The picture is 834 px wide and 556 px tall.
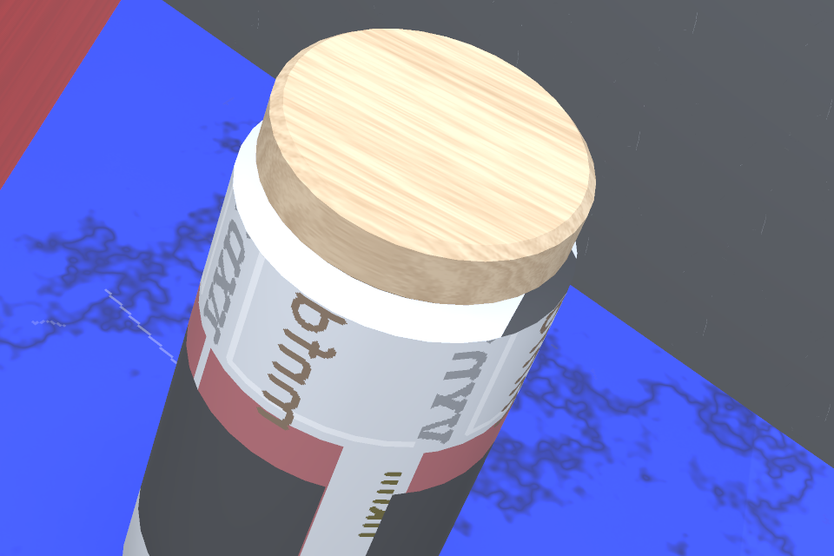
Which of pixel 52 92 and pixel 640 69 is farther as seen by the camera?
pixel 640 69

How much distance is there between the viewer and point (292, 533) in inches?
14.40

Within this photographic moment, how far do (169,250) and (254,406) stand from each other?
0.16 metres

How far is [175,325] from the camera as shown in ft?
1.59

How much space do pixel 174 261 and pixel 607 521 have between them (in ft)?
0.44

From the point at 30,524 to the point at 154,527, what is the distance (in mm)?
49

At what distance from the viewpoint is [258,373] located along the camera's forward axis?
344 millimetres

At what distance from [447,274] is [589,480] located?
18.2 centimetres

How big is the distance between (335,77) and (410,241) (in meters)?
0.04

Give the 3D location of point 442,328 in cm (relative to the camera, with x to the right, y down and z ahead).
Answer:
(0.5, 0.9, 32.8)

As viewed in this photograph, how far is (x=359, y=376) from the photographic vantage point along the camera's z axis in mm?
334

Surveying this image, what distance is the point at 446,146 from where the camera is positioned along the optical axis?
33.4cm

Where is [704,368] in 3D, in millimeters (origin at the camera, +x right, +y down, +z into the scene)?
(126, 40, 814)

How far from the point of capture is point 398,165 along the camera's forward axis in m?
0.33

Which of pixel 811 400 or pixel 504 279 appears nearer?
pixel 504 279

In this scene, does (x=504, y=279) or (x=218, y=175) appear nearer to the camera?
(x=504, y=279)

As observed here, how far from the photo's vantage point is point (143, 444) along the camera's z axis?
1.493 ft

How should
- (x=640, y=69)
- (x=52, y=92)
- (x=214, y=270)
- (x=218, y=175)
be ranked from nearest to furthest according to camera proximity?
1. (x=52, y=92)
2. (x=214, y=270)
3. (x=218, y=175)
4. (x=640, y=69)

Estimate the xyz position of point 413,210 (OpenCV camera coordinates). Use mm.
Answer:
(-1, -12, 320)

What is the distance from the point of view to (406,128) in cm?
33.5

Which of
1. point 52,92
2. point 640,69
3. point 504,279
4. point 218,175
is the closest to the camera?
point 52,92

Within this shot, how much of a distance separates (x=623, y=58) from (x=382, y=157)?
1.473 ft

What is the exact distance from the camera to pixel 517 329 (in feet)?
1.10
